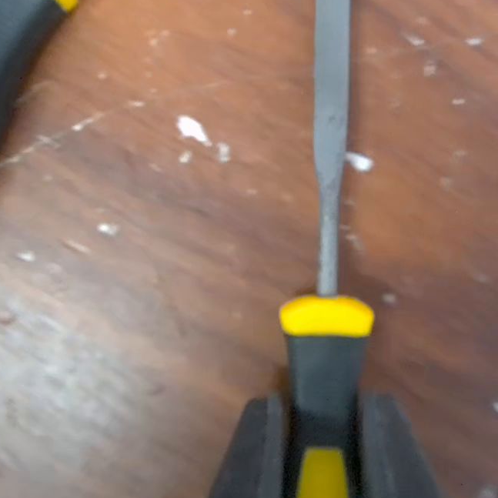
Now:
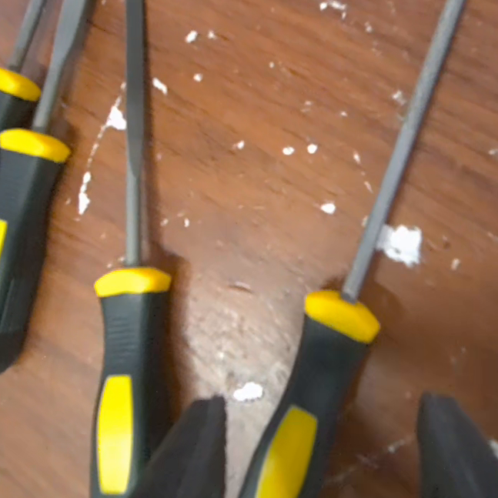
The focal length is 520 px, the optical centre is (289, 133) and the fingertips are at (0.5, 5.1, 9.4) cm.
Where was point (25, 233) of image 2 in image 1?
out of view
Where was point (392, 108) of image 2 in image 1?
out of view
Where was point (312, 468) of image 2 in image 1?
out of view
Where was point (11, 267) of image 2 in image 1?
out of view
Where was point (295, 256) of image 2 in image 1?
out of view
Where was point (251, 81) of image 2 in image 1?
out of view
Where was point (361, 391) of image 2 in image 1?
[50, 70]
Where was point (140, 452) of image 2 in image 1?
out of view
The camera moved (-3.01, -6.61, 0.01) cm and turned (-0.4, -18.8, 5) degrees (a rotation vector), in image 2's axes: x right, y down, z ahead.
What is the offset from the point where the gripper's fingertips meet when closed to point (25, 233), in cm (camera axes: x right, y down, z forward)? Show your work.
Match in image 1: out of view, so can't triangulate
Depth ≈ 14.2 cm
Right of the camera ≈ -7.3 cm
Down from the camera ≈ 2.6 cm
From the fingertips = (right, down, depth) − fingertips = (-7.3, 2.6, 14.2) − (0.5, 5.1, 9.4) = (-7.8, -2.5, 4.8) cm
Between the fingers? no
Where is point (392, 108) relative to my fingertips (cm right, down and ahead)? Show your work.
Match in image 1: out of view, so can't triangulate
Depth ≈ 13.1 cm
Right of the camera = (x − centre x) × depth ÷ focal length = (392 − 289) × 13.1 ÷ 520 = 2.6 cm
Down from the camera = (y − centre y) × depth ÷ focal length = (108 − 133) × 13.1 ÷ 520 = -0.6 cm
From the fingertips = (right, down, depth) − fingertips = (2.6, -0.6, 13.1) − (0.5, 5.1, 9.4) = (2.1, -5.7, 3.7) cm
Between the fingers? no
